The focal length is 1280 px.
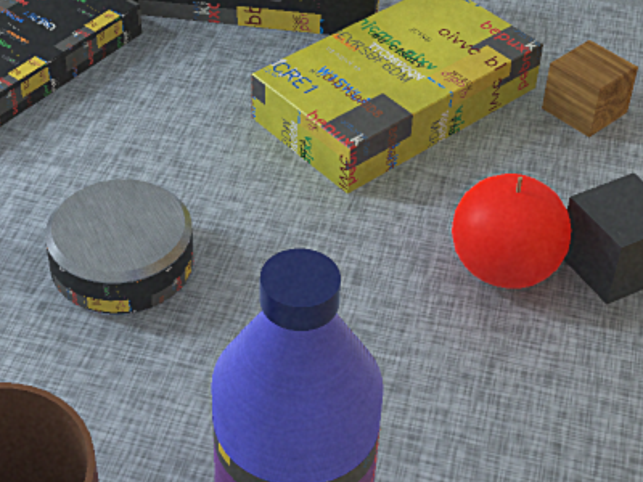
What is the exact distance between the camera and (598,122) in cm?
85.2

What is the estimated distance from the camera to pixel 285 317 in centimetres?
47.1

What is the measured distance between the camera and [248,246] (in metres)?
0.773

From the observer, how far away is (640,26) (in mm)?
948

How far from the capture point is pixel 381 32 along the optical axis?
868 millimetres

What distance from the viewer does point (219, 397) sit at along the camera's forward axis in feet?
1.668
